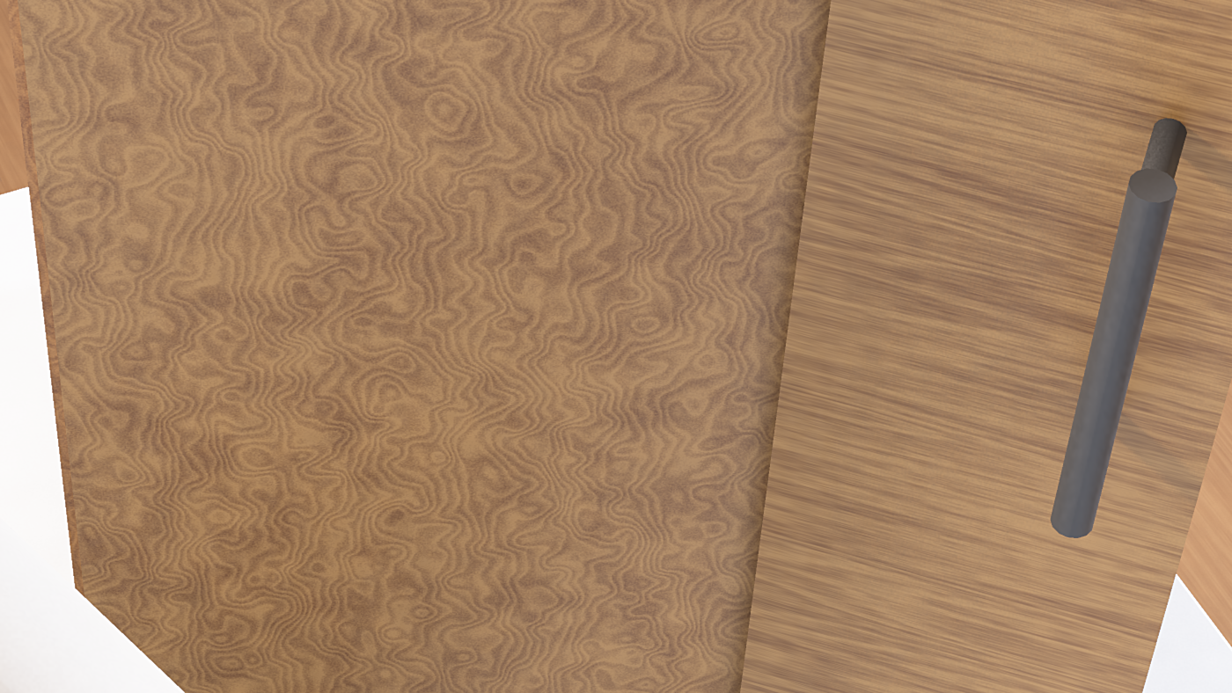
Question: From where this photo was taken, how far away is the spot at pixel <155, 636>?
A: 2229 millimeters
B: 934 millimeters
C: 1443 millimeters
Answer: B

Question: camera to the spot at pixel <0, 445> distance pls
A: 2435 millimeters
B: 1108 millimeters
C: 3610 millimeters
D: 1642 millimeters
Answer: B

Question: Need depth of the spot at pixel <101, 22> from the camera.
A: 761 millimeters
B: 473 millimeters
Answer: A

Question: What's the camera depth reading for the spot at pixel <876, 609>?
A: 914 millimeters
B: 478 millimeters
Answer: A

